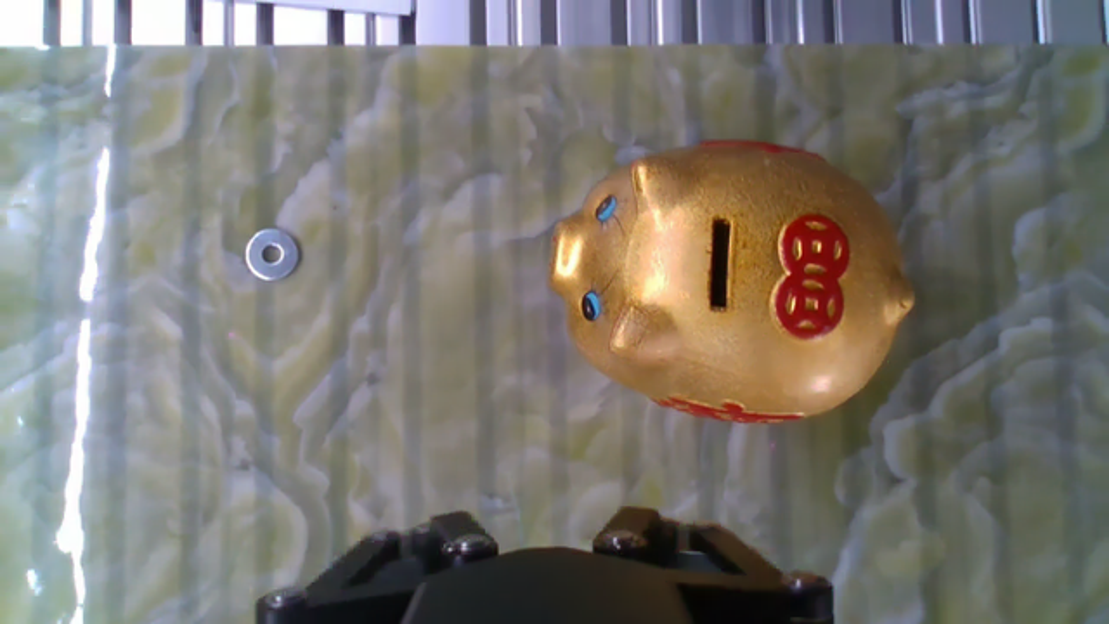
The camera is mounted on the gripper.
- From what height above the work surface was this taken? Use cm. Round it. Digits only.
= 43
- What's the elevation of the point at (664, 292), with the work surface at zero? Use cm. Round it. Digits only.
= 11
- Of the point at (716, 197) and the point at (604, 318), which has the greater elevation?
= point at (716, 197)
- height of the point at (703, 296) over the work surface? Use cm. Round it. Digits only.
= 12
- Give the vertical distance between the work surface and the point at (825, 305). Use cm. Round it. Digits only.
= 12
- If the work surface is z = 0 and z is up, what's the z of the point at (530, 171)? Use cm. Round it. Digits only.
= 0
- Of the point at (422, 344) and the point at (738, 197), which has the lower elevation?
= point at (422, 344)
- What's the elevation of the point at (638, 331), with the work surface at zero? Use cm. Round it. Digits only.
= 11
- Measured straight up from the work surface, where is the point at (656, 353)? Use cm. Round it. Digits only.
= 11
